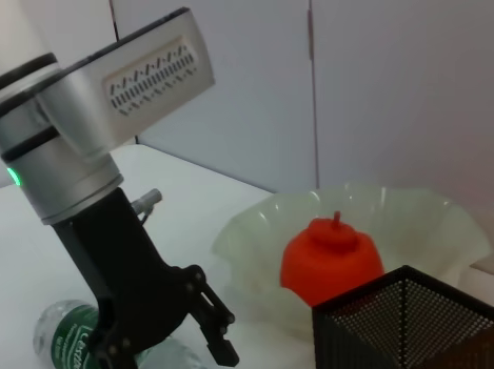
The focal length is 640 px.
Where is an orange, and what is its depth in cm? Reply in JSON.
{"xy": [331, 264], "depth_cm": 51.4}
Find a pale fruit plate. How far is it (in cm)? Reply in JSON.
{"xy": [262, 237], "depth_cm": 59.5}
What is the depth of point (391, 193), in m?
0.60
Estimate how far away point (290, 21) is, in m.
0.64
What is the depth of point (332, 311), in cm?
36.4
